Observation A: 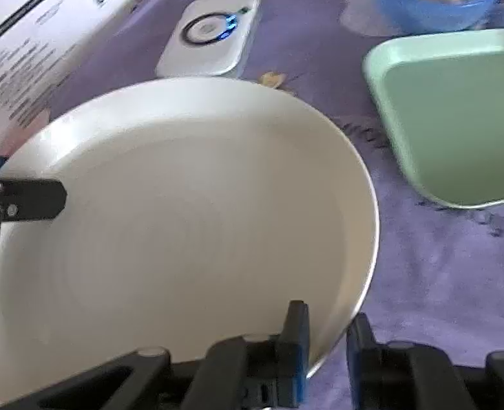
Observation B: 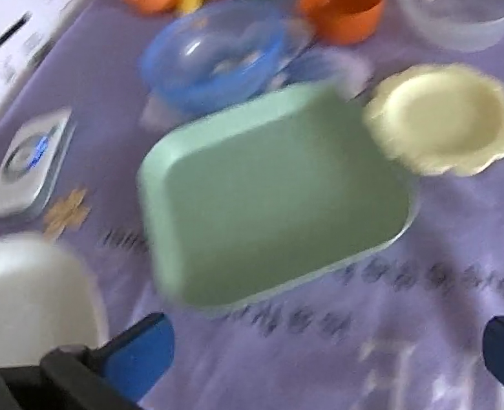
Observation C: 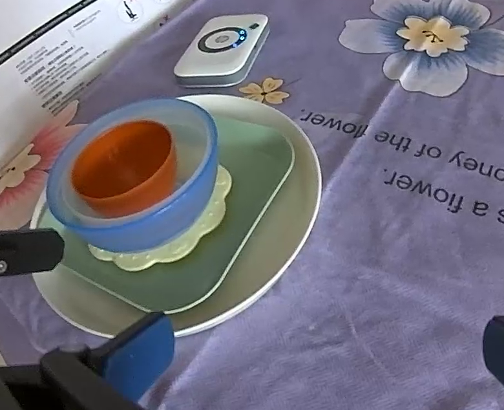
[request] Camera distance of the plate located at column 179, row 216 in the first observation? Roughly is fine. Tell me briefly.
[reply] Around 194 mm.
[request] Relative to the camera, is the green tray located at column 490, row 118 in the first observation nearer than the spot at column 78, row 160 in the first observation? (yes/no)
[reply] No.
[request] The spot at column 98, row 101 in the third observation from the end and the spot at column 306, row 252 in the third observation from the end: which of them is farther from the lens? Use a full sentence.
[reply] The spot at column 98, row 101 in the third observation from the end is the more distant one.
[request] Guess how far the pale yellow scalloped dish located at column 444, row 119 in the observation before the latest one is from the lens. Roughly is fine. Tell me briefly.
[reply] 282 mm, roughly.
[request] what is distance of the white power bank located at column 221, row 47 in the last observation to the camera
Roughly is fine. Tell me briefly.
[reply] That's 389 mm.
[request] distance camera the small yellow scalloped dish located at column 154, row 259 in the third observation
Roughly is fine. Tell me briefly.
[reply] Roughly 263 mm.
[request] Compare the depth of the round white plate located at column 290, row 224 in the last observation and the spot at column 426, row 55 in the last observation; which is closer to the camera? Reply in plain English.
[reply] the round white plate located at column 290, row 224 in the last observation
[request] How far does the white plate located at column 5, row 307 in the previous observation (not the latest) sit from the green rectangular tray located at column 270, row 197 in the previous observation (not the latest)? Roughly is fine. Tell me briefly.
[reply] About 183 mm apart.
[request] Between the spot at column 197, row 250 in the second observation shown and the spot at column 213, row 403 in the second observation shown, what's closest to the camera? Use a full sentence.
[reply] I'd say the spot at column 213, row 403 in the second observation shown.
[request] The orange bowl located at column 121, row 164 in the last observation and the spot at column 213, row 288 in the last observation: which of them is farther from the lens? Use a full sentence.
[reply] The farther one is the orange bowl located at column 121, row 164 in the last observation.
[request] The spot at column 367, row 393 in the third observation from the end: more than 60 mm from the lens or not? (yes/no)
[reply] Yes.
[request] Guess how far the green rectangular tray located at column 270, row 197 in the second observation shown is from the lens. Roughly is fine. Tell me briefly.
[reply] About 280 mm from the camera.
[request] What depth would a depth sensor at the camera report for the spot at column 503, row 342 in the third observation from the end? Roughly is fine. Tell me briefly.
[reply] Somewhere near 200 mm.
